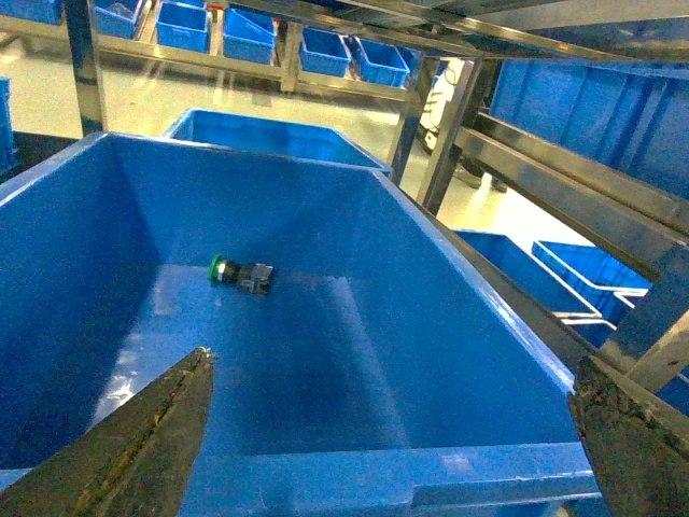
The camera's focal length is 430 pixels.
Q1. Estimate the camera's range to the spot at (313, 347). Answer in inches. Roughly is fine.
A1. 20 inches

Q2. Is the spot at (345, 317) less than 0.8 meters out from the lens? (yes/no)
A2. yes

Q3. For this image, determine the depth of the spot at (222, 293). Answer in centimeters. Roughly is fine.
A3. 55 centimeters

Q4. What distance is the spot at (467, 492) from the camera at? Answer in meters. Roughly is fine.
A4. 0.16 meters

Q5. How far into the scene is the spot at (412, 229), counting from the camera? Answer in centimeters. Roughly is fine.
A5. 43 centimeters

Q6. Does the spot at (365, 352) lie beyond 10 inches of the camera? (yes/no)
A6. yes

